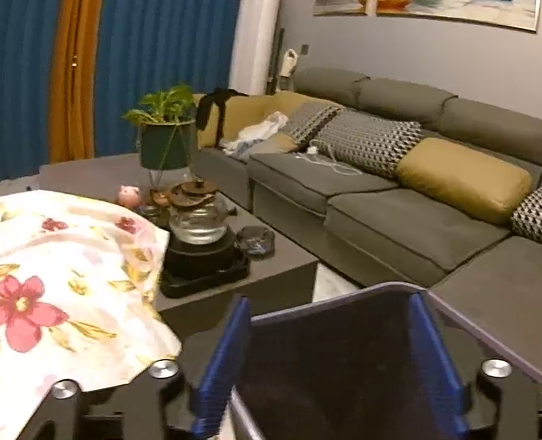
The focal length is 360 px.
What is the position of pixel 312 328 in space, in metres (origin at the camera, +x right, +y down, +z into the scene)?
(0.034, 0.097, 0.306)

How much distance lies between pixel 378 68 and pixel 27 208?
247.8 cm

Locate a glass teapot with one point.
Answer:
(200, 215)

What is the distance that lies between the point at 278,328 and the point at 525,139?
5.700 ft

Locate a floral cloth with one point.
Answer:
(19,302)

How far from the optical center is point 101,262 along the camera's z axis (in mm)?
313

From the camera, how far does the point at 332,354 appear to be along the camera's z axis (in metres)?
0.330

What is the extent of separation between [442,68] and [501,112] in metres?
0.566

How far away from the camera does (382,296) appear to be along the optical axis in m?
0.337

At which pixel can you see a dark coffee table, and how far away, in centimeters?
(271,267), 89.5 centimeters

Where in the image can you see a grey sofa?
[452,215]

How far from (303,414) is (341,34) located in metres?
2.807

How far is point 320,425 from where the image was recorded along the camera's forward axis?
0.367 m

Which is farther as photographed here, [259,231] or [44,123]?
[44,123]

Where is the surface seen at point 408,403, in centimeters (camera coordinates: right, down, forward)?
(14.7, 21.2, 34.5)

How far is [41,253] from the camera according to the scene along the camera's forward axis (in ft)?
0.893

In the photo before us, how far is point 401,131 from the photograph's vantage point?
1.785 m

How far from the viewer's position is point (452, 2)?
1.733 m

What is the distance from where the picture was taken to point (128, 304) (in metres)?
0.282

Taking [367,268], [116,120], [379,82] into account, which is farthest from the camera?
[116,120]

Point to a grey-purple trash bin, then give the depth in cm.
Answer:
(365, 367), 36.3 cm

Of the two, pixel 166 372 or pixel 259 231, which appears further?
pixel 259 231
